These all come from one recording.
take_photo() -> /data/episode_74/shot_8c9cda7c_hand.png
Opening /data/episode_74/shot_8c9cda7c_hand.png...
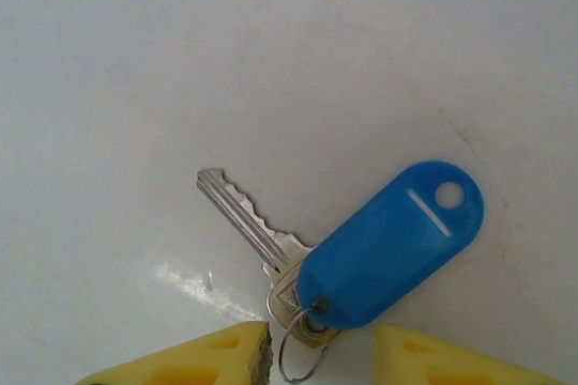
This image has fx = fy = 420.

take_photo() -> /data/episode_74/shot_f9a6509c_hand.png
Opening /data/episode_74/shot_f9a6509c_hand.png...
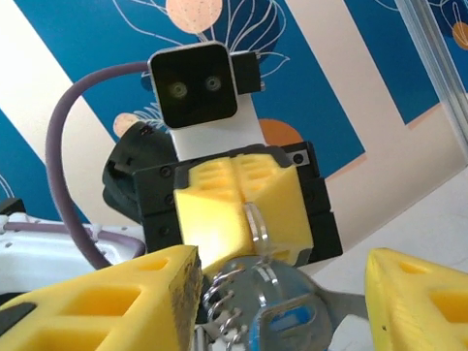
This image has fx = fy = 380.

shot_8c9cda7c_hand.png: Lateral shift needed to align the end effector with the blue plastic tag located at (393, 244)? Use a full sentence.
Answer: Centering the tool tip on the blue plastic tag located at (393, 244) calls for a sideways translation of 1.6 centimetres to the right.
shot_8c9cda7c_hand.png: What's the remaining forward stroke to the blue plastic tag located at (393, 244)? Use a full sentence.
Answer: Counting only the direction the gripper points, the blue plastic tag located at (393, 244) is ahead of the jaw tips by 1.0 centimetres.
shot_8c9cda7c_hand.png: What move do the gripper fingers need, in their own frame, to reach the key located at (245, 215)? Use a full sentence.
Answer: Getting the fingertips onto the key located at (245, 215) requires moving 1.9 centimetres to the left, 1.9 centimetres up and 2.4 centimetres forward.
